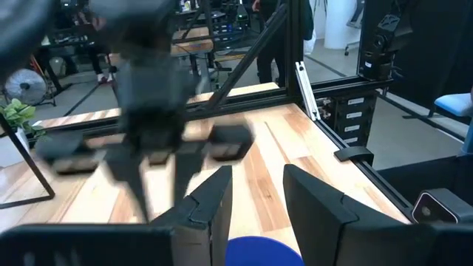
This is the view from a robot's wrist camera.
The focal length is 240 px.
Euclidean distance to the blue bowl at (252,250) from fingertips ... 0.180 meters.
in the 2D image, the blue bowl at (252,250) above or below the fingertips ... Below.
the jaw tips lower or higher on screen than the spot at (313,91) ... Lower.
